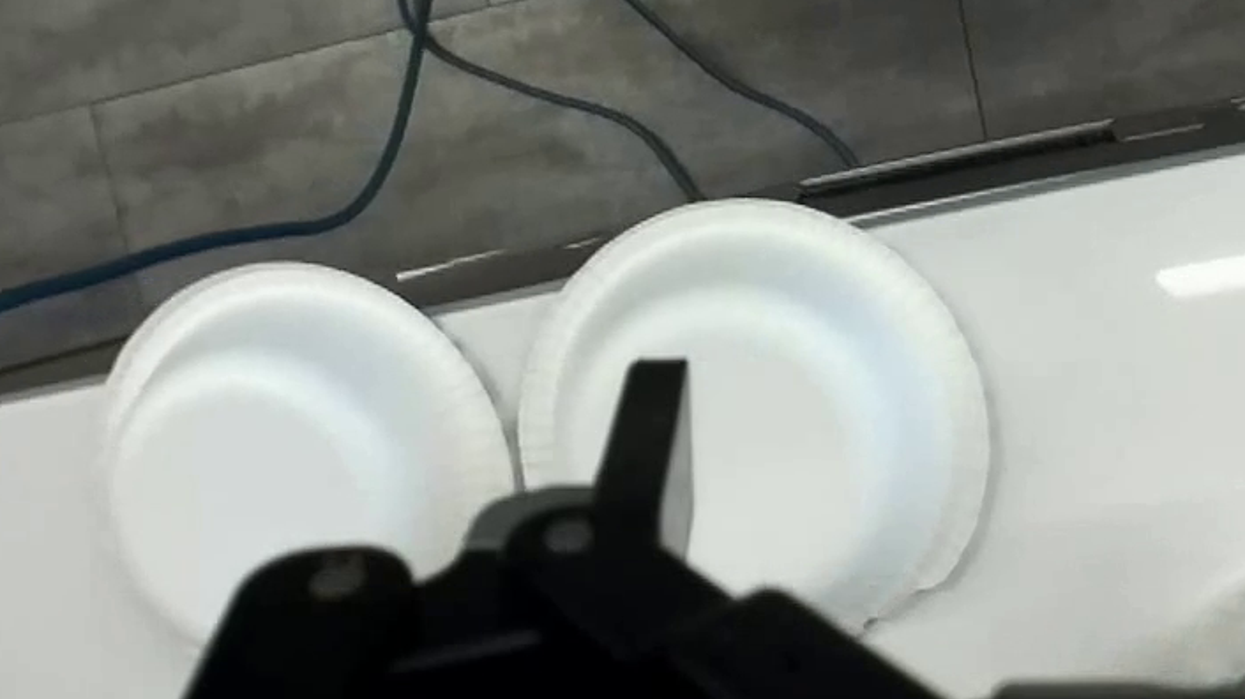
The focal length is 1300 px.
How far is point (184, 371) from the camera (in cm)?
44.1
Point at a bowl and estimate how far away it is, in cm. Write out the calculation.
Pixel: (795, 412)
Edges: (573, 279), (983, 520)
Size in pixels = √((983 − 573)² + (520 − 279)²) = 476 px
Physical size ≈ 15.1 cm
Depth = focal length × physical size ÷ size in pixels = 1300 × 15.1 ÷ 476 = 41.2 cm
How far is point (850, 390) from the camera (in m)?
0.377
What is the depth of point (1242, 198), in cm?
39.0
